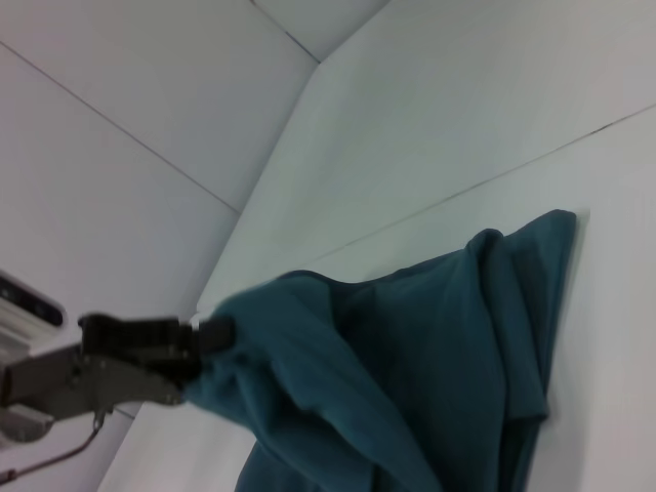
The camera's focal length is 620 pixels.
1. Say the depth of the point at column 559, row 442. Answer in centimeters.
around 31.2cm
2. Estimate the distance that separates the point at column 347, row 379 and the point at column 238, row 138. Answer in centimeters.
around 84.6cm
3. Estimate how far from the lens the point at column 293, row 127 is. Answer in centimeters.
around 115.8cm
4. How far is the point at column 391, row 448 from me, looking through this camera, in centimeters?
around 33.4cm
